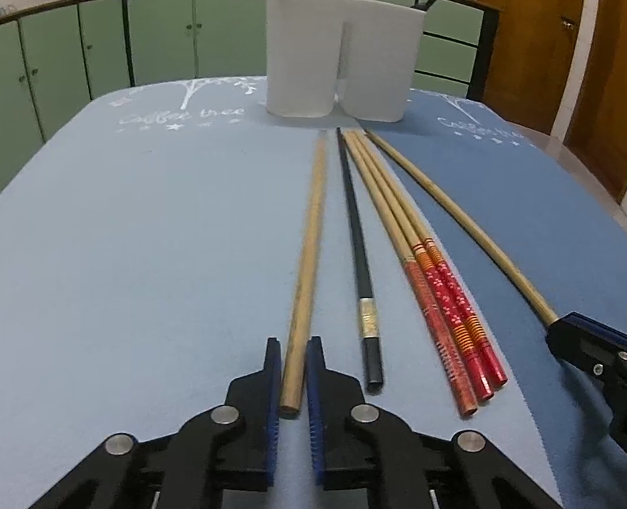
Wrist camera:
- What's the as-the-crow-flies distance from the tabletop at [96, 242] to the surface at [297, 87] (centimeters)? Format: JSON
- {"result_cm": 22.4}
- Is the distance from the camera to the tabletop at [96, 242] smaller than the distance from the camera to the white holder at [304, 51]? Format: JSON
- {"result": true}
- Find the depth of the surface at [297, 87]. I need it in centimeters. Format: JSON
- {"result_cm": 29.4}
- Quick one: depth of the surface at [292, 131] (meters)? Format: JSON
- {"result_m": 0.287}
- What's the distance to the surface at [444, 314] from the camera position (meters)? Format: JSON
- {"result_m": 0.146}
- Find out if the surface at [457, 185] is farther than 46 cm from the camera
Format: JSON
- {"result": false}
